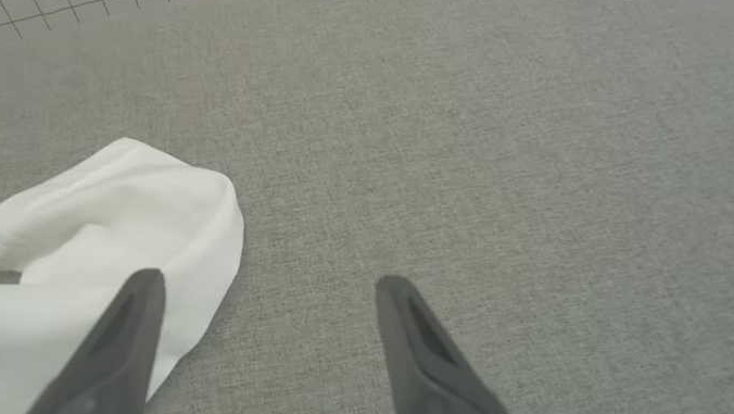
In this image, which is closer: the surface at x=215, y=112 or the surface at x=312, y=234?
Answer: surface at x=312, y=234
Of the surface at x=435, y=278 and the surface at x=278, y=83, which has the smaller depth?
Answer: surface at x=435, y=278
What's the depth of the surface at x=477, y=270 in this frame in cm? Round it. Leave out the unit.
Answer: 21
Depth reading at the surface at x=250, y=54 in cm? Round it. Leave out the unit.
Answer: 29
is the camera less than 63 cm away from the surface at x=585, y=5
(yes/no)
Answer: yes
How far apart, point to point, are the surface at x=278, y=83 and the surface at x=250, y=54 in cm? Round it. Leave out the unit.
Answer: 3
